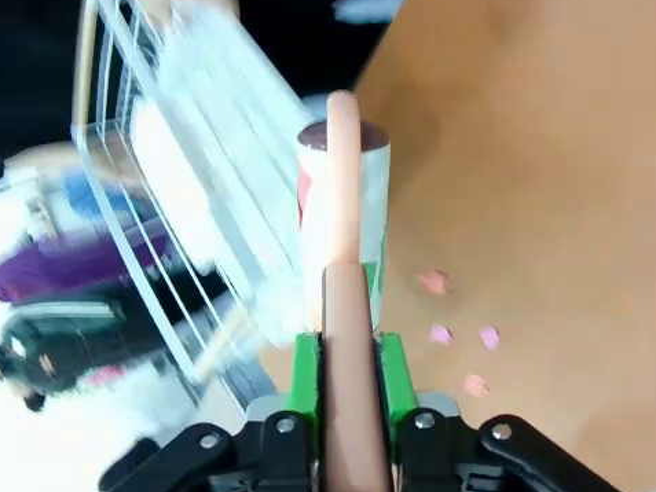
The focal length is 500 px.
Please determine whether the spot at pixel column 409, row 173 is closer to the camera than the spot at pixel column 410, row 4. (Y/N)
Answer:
N
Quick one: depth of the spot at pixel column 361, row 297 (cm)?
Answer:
18.7
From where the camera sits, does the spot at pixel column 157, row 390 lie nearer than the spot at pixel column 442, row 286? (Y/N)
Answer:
N
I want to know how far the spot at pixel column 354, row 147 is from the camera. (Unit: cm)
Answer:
20.2
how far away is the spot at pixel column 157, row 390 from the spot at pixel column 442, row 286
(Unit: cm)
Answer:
502.7
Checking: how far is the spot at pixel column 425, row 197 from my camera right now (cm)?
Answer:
55.2
